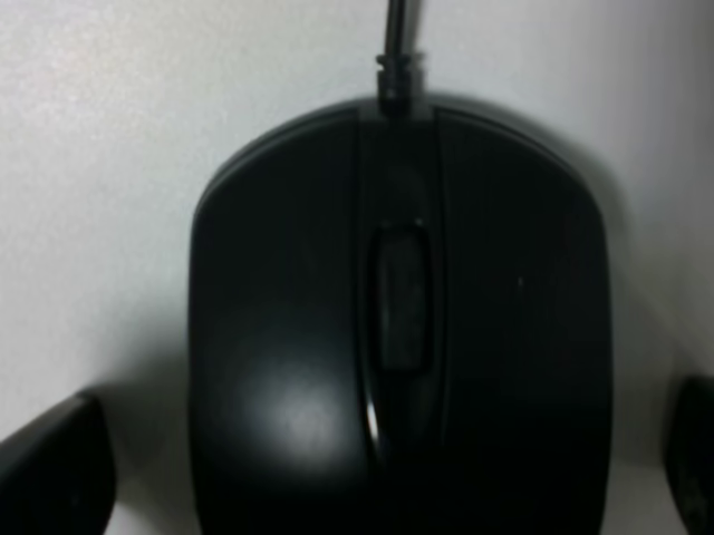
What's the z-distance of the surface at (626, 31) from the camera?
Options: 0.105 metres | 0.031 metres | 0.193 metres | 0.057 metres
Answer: 0.105 metres
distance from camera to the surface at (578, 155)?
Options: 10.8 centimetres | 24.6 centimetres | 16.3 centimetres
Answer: 10.8 centimetres
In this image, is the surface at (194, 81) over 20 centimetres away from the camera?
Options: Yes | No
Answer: No
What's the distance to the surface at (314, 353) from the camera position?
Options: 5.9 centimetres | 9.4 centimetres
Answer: 9.4 centimetres
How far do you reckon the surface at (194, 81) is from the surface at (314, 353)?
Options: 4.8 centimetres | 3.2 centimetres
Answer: 4.8 centimetres
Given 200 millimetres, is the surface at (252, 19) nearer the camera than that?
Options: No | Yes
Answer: Yes
